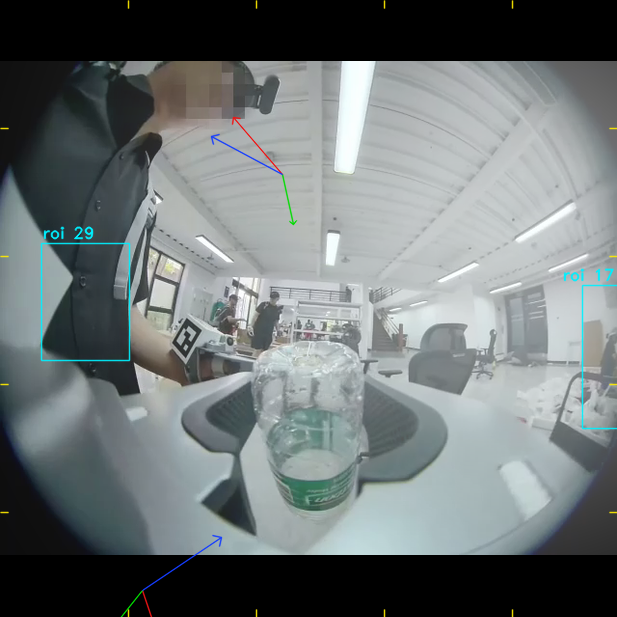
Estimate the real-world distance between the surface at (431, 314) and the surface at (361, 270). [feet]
I get 9.8 ft.
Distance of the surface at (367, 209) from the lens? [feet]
6.2 ft from the camera.
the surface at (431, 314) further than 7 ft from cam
yes
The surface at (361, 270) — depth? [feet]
That's 13.6 ft.
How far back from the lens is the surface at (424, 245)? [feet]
7.1 ft, roughly.
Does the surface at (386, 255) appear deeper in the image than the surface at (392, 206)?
yes
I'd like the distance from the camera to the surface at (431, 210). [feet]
It's 5.2 ft away.
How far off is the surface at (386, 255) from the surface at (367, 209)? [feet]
Around 5.1 ft.
